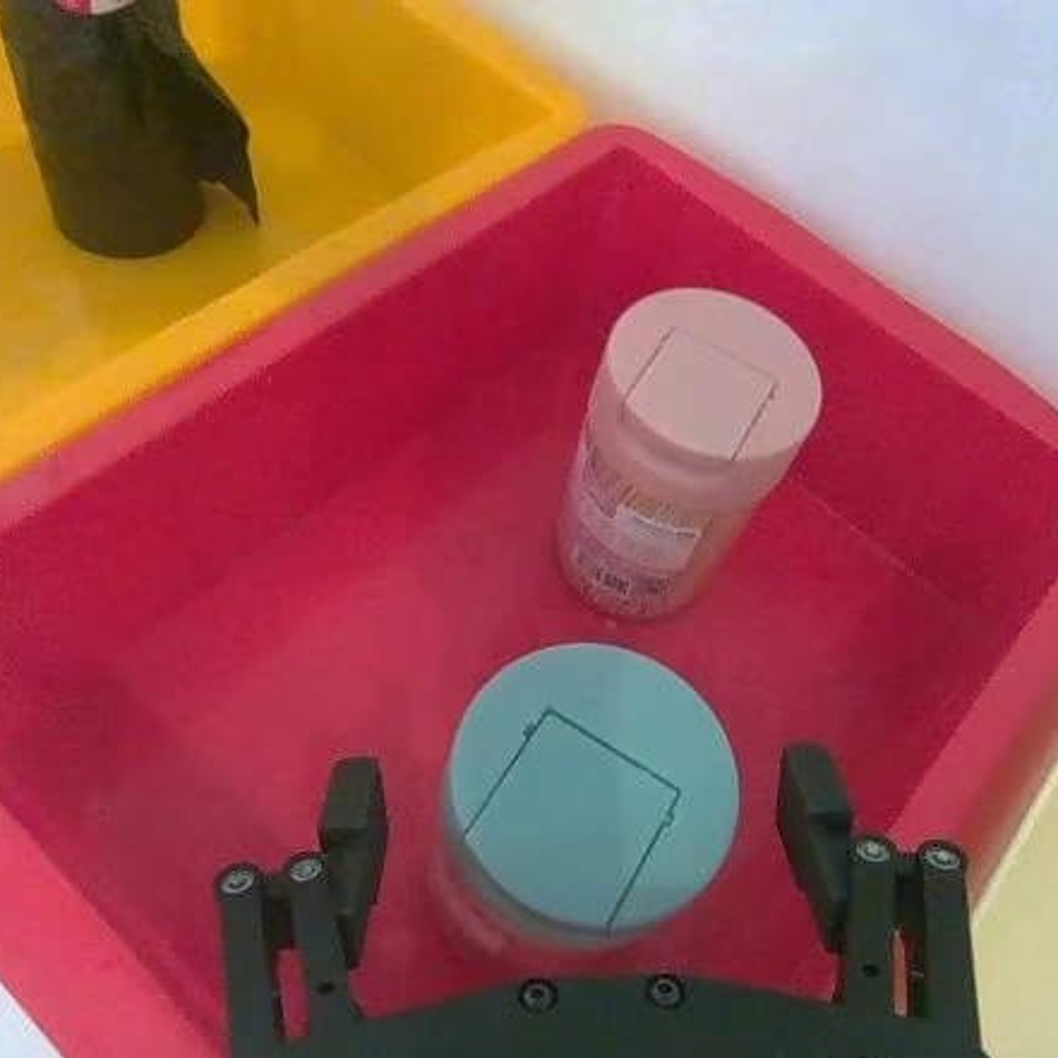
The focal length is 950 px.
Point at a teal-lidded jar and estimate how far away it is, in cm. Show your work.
Position in the image: (588, 797)
Endpoints: (544, 651), (637, 929)
Size in pixels = sqrt((637 - 544)^2 + (929 - 651)^2) = 293 px
Actual size: about 4.8 cm
Depth = focal length * actual size / size in pixels = 950 * 4.8 / 293 = 15.6 cm
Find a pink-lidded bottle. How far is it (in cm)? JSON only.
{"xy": [684, 445], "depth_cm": 19.9}
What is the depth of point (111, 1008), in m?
0.143
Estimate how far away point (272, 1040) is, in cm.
11.9
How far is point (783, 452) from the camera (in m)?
0.202
